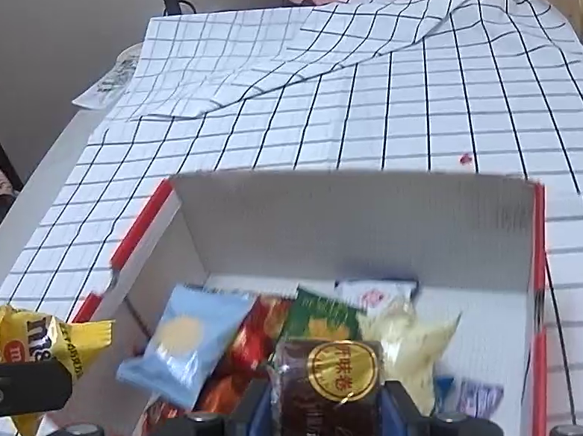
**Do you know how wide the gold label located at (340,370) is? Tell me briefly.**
It measures about 18 millimetres.

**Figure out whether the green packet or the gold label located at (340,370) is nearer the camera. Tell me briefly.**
The nearer one is the gold label.

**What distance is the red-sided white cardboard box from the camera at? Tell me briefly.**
Depth: 442 millimetres.

